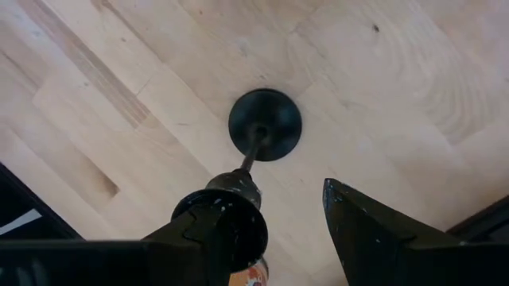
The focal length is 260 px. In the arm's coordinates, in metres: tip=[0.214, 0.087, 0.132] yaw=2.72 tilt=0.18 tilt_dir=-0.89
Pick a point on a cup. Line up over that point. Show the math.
Cup: at (225, 214)
Spot straight below the gripper: (291, 126)
Gap right in the picture ≈ -0.014 m
Gap up in the picture ≈ 0.008 m (as if seen from straight overhead; perspective puts the point's pixel below the landing spot)
Picture right, in the arm's axes = (cos(yaw), sin(yaw)) = (cos(2.72), sin(2.72)) = (-0.912, 0.409)
Picture up, in the arm's axes = (-sin(yaw), cos(yaw)) = (-0.409, -0.912)
Move = gap right × picture right + gap up × picture up = -0.014 × (-0.912, 0.409) + 0.008 × (-0.409, -0.912) = (0.009, -0.013) m
Target = tip + move = (0.214, 0.087) + (0.009, -0.013) = (0.223, 0.074) m
Length of the move = √(0.009² + (-0.013)²) = 0.016 m
Lined up already (within 0.02 m)? 0.016 < 0.02, so yes
